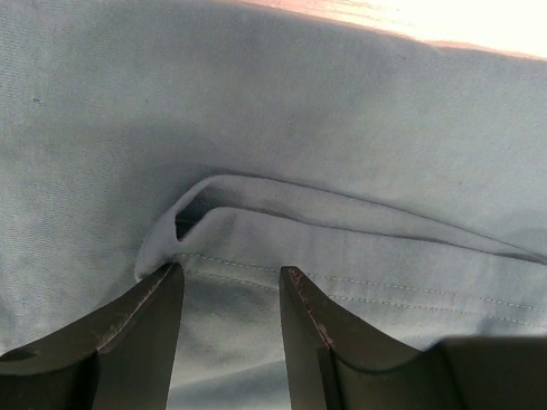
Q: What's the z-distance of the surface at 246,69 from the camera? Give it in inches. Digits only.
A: 5.3
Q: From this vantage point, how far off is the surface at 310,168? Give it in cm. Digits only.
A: 15.8
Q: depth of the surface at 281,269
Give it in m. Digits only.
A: 0.152
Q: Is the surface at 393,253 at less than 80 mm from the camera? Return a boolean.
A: false
